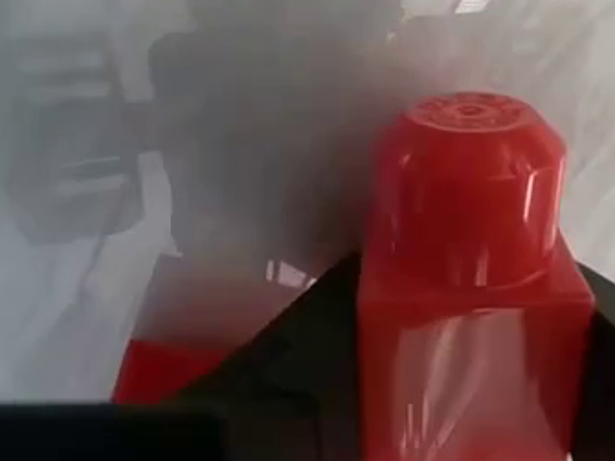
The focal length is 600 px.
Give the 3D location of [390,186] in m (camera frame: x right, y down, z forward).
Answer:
(0.012, -0.006, 0.081)

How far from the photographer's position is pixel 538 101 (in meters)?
0.10

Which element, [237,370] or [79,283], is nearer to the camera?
[237,370]

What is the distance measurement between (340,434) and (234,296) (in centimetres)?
4.6

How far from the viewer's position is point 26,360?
0.12m

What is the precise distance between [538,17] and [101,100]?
0.07 m

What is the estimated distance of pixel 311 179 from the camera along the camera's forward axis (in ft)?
0.34

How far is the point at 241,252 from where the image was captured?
4.36 inches

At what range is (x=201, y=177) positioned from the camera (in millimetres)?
104

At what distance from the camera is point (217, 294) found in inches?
4.50

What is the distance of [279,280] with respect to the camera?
11.4 cm

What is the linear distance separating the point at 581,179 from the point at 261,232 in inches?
2.40

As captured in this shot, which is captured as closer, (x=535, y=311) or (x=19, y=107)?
(x=535, y=311)

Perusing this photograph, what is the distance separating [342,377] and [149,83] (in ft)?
0.18

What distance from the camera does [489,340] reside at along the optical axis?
0.253ft

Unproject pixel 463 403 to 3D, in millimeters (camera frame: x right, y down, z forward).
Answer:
(22, 24, 81)

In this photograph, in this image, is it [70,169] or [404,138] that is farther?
[70,169]

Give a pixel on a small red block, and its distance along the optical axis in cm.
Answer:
(465, 318), 7.6 cm
